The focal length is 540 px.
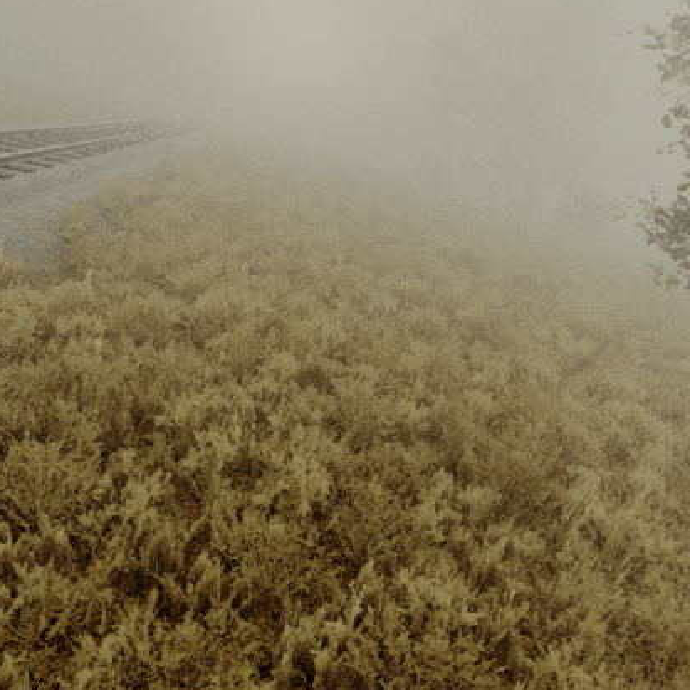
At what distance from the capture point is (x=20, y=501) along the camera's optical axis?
3.64 metres

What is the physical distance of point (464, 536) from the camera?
4303 millimetres

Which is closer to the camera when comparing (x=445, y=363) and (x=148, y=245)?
(x=445, y=363)

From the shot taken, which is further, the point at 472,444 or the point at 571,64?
the point at 571,64

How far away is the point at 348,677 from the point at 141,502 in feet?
5.35

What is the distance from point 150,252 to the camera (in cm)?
814

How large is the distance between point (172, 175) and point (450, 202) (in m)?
17.2

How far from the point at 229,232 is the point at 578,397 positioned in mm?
7642

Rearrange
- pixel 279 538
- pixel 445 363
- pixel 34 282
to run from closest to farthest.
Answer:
pixel 279 538 < pixel 445 363 < pixel 34 282

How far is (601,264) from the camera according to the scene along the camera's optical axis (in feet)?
64.9

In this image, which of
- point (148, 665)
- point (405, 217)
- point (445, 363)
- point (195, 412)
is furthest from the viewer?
point (405, 217)

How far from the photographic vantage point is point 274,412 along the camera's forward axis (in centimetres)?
562

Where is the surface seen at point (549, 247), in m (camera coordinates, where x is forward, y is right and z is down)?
(21.73, 8.67, -4.11)

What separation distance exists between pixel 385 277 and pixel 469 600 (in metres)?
7.70

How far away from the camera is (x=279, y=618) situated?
11.5 feet

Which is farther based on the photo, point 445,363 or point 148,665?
point 445,363

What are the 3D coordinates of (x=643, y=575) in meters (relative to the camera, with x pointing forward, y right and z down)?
(4.05, 2.35, 1.79)

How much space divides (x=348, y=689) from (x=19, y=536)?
7.70ft

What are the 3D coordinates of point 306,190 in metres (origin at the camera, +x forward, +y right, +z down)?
(20.68, -1.39, -5.96)

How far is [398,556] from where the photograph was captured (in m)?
3.97
